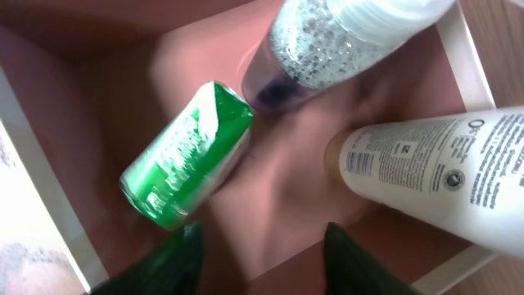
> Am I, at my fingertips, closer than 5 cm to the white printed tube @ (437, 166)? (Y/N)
N
